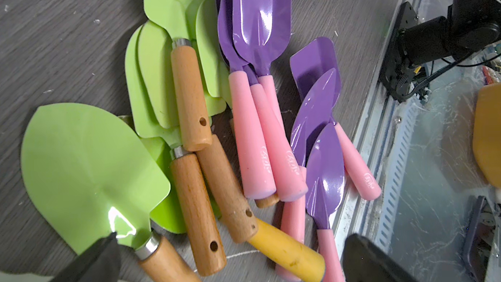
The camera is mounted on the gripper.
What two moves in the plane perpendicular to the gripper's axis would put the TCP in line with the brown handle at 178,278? 1.3 in to the left / 3.2 in down
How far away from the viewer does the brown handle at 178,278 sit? approximately 6.5 in
